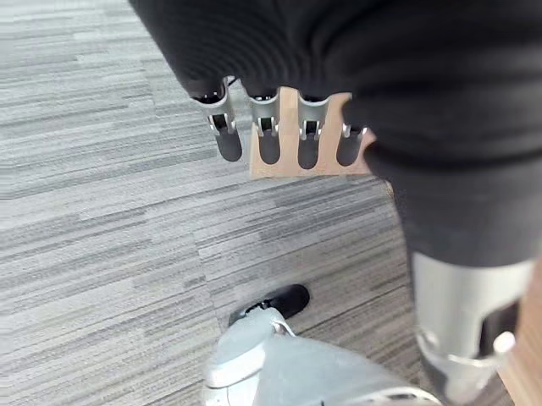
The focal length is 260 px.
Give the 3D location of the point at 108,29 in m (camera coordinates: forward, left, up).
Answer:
(0.760, 0.483, 0.545)

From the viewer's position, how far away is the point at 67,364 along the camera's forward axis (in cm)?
45.9

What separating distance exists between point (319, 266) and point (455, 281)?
0.534 metres

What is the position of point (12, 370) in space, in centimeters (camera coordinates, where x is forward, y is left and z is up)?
(44.3, 45.1, -26.1)

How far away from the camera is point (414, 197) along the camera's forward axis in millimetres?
61

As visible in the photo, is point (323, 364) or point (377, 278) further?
point (377, 278)

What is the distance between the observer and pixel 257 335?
0.280m

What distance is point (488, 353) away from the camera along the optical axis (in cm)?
7.4

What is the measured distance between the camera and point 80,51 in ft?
2.350

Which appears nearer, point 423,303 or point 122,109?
point 423,303

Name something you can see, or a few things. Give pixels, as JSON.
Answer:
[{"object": "grey striped carpet", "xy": [101, 211]}]

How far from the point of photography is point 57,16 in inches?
29.50

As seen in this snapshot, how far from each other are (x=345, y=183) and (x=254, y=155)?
0.888ft

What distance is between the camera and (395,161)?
0.202ft

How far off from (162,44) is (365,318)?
59.3cm

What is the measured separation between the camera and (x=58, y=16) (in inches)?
29.52

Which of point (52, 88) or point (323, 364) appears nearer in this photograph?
point (323, 364)

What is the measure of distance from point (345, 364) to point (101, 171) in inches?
25.45
